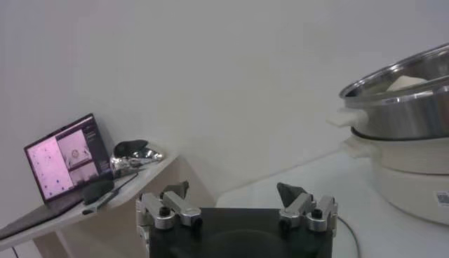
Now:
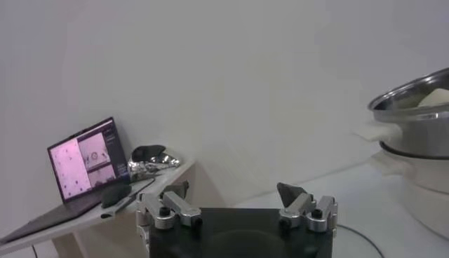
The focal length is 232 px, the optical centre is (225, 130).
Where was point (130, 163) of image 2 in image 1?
[113, 159]
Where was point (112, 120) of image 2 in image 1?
[92, 117]
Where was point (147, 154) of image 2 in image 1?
[129, 149]
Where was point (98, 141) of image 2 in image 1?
[78, 139]
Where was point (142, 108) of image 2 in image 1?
[123, 103]
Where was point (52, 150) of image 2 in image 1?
[29, 149]
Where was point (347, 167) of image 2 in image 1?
[325, 155]
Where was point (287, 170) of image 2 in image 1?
[269, 160]
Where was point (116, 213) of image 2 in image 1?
[98, 209]
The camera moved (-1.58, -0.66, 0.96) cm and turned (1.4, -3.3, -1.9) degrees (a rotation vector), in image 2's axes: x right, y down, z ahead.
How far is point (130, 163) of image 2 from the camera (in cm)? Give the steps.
In image 1: (113, 159)
Lens distortion: small
Without the rotation = (113, 159) rotated by (-1.4, 3.3, 1.9) degrees = (128, 161)
Parallax in x = 128 - 130 = -2 px, too small to triangulate
Estimated depth ≈ 81.5 cm
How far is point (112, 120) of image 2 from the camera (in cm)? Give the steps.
In image 1: (92, 117)
Lens distortion: small
Without the rotation = (92, 117) rotated by (-1.4, 3.3, 1.9) degrees = (110, 119)
Parallax in x = 110 - 112 = -2 px, too small to triangulate
Estimated depth ≈ 86.9 cm
